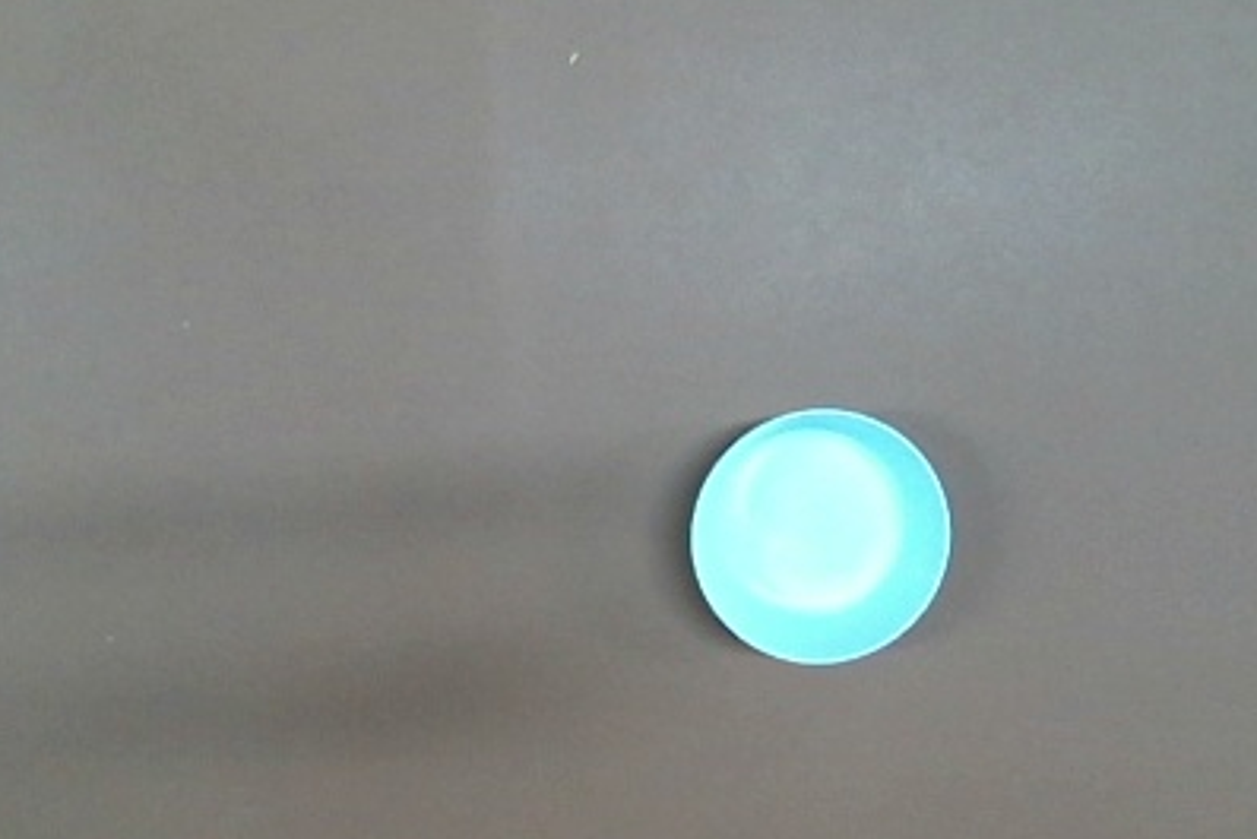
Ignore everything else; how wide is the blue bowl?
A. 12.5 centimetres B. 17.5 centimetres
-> A. 12.5 centimetres
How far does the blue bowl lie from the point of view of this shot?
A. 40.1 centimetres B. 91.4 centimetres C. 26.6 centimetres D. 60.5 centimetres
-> D. 60.5 centimetres
